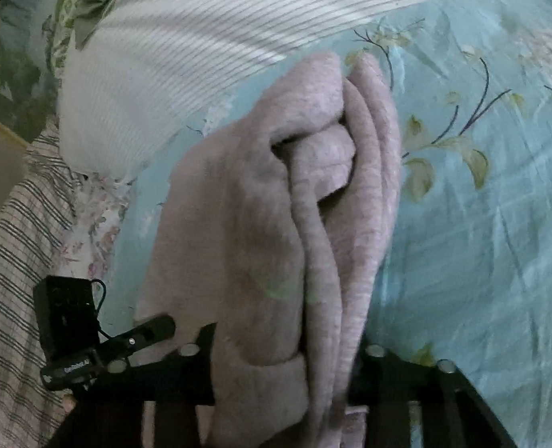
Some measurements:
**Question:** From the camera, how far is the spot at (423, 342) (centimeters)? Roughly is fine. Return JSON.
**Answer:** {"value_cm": 8}

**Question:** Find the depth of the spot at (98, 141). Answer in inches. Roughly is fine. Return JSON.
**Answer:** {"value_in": 19}

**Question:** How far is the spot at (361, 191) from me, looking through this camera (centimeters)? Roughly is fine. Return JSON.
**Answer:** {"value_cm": 10}

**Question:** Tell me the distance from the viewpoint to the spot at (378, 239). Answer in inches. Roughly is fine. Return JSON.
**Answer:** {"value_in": 4}

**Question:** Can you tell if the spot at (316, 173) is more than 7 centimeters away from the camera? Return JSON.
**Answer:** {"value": true}

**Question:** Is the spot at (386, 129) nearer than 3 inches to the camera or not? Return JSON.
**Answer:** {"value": false}

